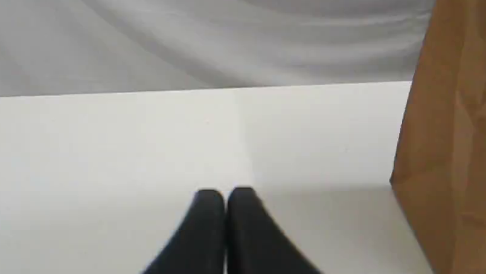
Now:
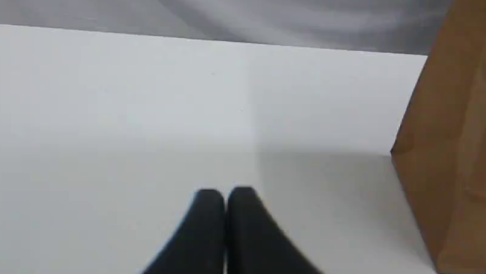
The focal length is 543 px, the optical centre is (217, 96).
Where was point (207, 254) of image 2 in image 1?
on the gripper
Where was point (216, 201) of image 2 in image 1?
on the gripper
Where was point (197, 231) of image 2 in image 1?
on the gripper
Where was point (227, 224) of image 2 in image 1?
on the gripper
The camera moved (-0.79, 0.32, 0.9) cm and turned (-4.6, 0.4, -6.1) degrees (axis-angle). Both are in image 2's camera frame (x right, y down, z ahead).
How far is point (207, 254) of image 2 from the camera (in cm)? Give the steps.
Same point in image 1: it moves with the camera, so can't triangulate
Depth by eye ≈ 8.8 cm
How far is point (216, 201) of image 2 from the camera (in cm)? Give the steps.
Same point in image 1: it moves with the camera, so can't triangulate
Depth by eye ≈ 11.2 cm
